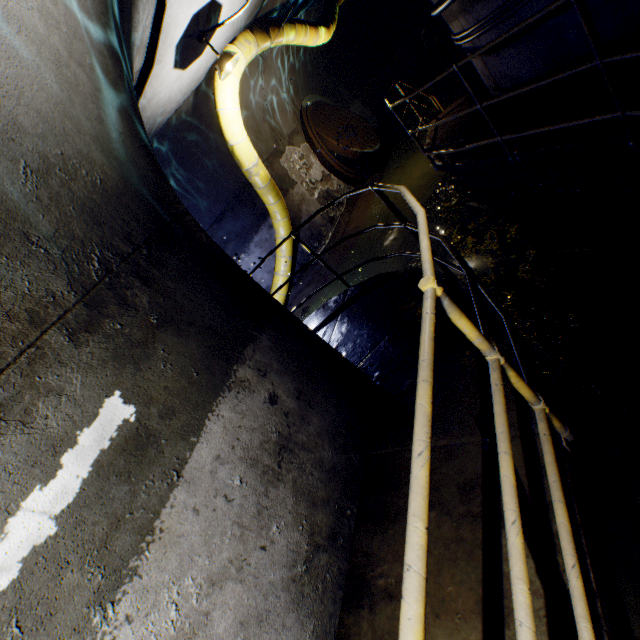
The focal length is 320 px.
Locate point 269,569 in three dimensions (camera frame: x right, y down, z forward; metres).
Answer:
(-0.29, 1.42, 1.82)

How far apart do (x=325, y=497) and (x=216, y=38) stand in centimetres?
630

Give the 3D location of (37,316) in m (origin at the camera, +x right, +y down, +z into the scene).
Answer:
(-1.26, -0.02, 1.43)

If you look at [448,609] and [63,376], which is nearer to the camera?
[63,376]

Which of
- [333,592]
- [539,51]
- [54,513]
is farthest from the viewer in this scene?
[539,51]

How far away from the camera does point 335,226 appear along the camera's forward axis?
9250mm

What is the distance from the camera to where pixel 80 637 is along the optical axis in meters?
1.26

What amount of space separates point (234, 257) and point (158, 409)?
22.4ft

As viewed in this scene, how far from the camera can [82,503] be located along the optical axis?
4.52ft

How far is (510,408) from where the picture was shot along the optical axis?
201 cm

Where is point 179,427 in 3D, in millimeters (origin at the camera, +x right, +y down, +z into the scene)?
(-772, 591, 1758)

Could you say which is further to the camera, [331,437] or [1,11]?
[331,437]

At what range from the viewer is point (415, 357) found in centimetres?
294

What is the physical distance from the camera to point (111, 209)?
181 cm

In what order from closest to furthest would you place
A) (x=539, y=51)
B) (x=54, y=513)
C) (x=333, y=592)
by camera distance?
1. (x=54, y=513)
2. (x=333, y=592)
3. (x=539, y=51)

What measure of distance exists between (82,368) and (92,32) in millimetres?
1997

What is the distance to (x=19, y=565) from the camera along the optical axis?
1.20 metres

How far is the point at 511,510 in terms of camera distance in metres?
1.04

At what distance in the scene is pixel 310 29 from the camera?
6.93 m

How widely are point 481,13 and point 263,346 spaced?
527cm

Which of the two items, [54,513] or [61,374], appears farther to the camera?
[61,374]

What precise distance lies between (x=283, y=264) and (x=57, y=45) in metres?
6.26

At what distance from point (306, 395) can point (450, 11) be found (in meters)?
5.96
